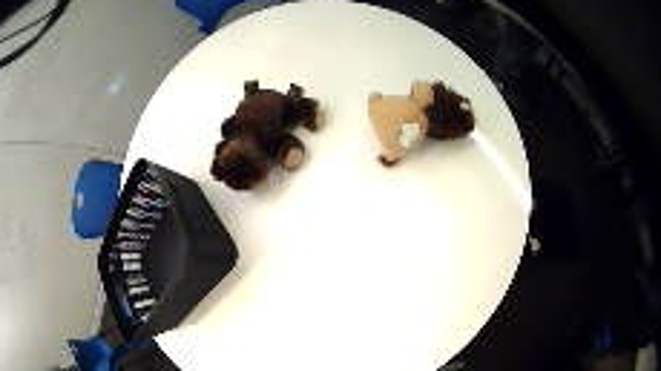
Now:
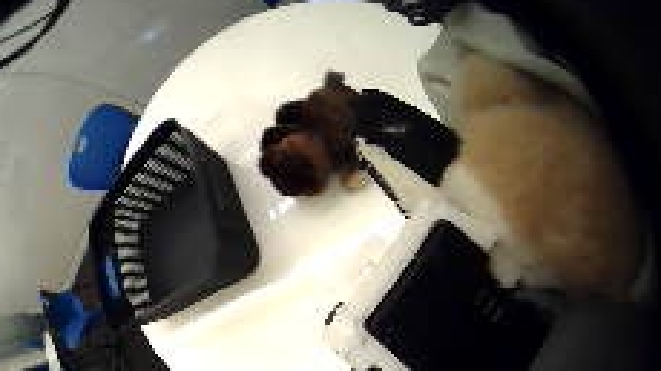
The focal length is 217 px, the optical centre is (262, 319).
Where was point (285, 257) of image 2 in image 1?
[258, 246]
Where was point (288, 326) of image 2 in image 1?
[273, 303]
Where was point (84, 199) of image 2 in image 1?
[92, 247]
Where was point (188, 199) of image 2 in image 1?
[174, 220]
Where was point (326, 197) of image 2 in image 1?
[274, 183]
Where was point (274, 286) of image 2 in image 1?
[253, 273]
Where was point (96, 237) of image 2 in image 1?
[105, 274]
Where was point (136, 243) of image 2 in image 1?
[140, 269]
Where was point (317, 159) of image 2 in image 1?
[251, 154]
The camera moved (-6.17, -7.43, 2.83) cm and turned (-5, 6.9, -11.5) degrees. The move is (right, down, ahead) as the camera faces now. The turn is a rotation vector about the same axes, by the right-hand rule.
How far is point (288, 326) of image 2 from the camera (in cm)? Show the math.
Same point in image 1: (273, 303)
Lens distortion: small
With the camera's turn undone = (273, 303) rotated by (5, -6.9, 11.5) degrees = (252, 284)
Shift in y = 284 - 326 = -42 px
Pixels from centre = 284 - 319 = -35 px
Depth = (focal length * move down - pixels from centre * move ahead) / shift = (217 * (-7.43) - (-35) * 2.83) / (-42) = (-1612.31 - (-99.05)) / (-42) = -1513.26 / (-42) = 36.0 cm
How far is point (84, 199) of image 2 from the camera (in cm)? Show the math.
Same point in image 1: (92, 247)
Lens distortion: too large to triangulate
Depth ≈ 189.1 cm
